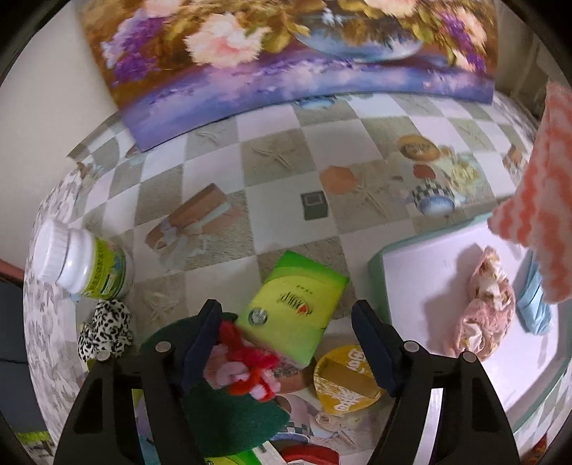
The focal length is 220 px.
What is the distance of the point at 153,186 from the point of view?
21.0 cm

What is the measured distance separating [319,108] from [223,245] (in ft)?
0.602

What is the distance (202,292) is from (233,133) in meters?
0.169

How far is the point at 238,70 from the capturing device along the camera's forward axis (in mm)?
178

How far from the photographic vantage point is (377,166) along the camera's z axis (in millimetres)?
179

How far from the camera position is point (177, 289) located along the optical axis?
17.0 centimetres

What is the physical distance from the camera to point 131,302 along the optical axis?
0.173 metres

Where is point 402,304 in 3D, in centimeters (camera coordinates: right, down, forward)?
(8.6, 4.3, 14.0)

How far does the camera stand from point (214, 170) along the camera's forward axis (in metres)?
0.202

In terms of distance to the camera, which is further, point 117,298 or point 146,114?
point 146,114

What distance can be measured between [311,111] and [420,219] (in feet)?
0.532

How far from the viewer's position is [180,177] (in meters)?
0.207

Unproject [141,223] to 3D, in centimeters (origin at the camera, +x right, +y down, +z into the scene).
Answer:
(-15.4, -2.5, 19.8)

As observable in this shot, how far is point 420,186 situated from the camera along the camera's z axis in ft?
0.552

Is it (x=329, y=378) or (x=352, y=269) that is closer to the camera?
(x=329, y=378)

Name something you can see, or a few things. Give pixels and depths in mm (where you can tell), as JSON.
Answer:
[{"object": "bottle", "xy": [84, 265]}, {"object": "tissue pack", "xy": [295, 315], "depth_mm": 108}, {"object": "tablecloth", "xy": [272, 222], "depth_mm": 176}]

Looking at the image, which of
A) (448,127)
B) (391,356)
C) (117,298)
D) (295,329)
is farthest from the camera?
(448,127)

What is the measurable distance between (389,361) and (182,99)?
0.291 meters
